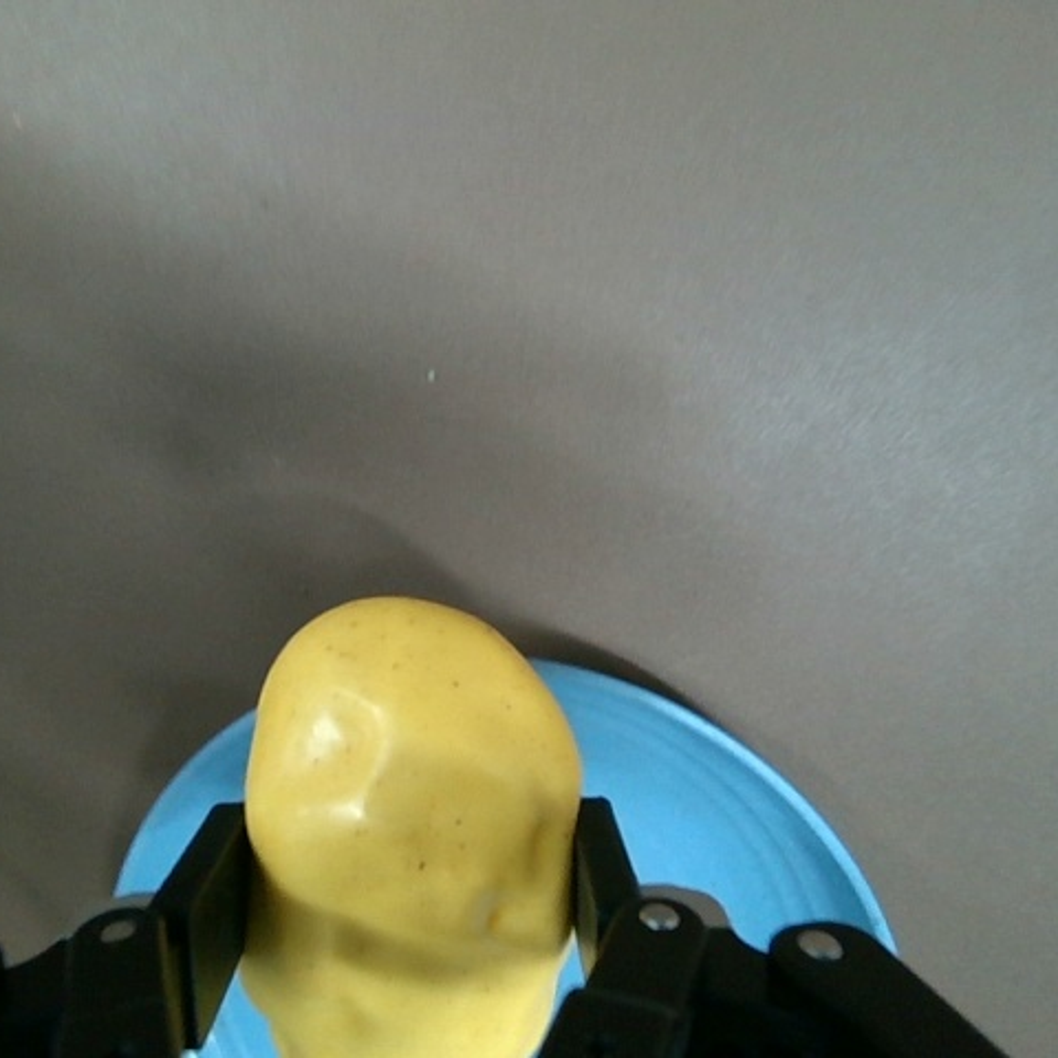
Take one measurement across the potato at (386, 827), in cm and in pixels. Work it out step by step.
Actual size: about 5.2 cm
Opposite edges: (247, 826), (573, 830)
Size in the image = sqrt((573 - 247)^2 + (830 - 826)^2) = 326 px
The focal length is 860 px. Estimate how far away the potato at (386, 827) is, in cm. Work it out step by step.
Distance = focal length * actual size / size in the image = 860 * 5.2 / 326 = 13.7 cm
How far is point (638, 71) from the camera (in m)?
0.187
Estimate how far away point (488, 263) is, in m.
0.198
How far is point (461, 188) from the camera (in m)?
0.196
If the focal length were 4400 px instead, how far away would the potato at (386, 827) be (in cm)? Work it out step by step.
Distance = focal length * actual size / size in the image = 4400 * 5.2 / 326 = 70.2 cm
